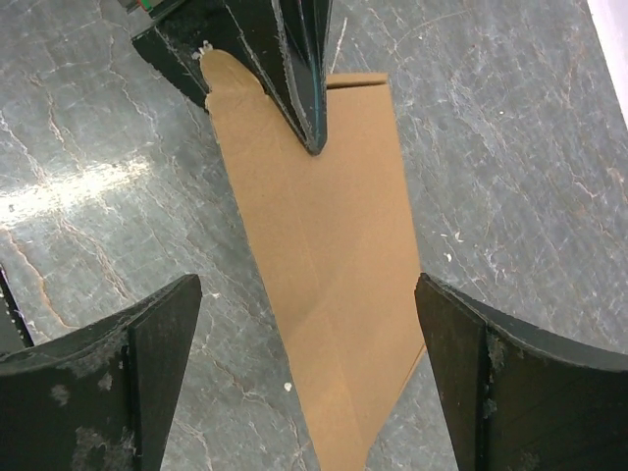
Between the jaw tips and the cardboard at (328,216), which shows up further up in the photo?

the cardboard at (328,216)

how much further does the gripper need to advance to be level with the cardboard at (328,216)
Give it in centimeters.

5.2

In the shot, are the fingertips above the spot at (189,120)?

no

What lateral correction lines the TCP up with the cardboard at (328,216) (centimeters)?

right by 1.1

